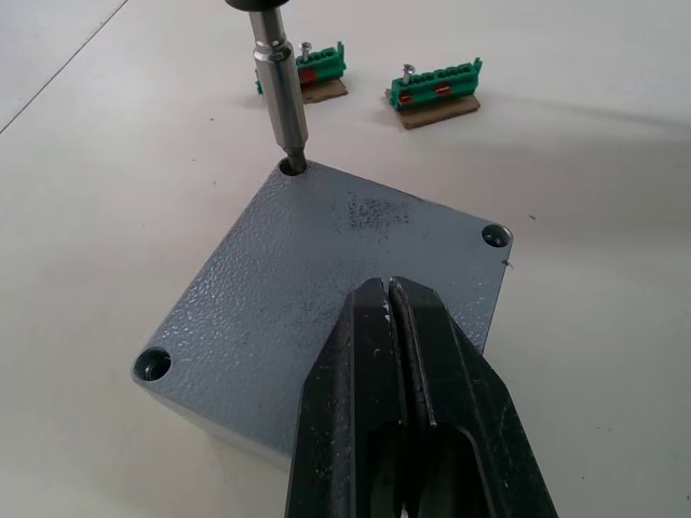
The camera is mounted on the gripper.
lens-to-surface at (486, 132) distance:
22.0 cm.
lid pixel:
(325, 270)
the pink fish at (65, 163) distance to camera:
Not in frame.
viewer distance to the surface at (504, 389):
6.5 cm.
